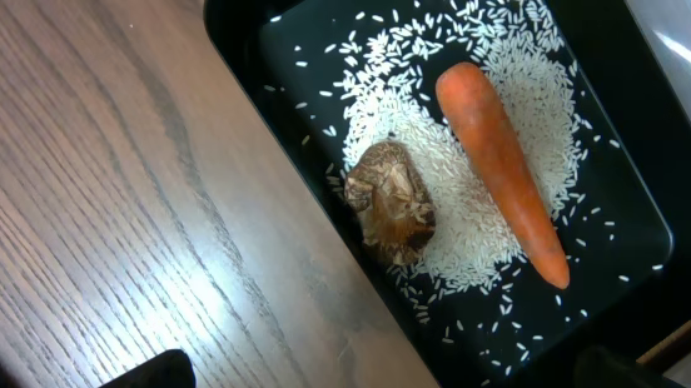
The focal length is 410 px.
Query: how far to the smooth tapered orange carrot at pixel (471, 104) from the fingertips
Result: The separation between the fingertips and the smooth tapered orange carrot at pixel (471, 104) measures 15.6 cm.
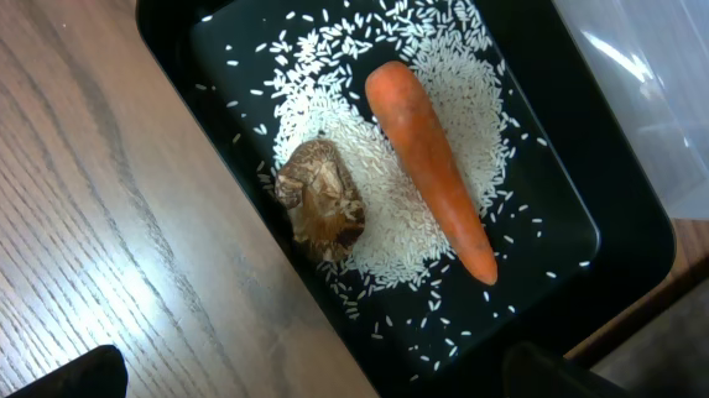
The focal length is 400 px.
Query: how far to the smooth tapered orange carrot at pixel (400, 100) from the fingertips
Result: The separation between the fingertips and the smooth tapered orange carrot at pixel (400, 100) measures 15.6 cm.
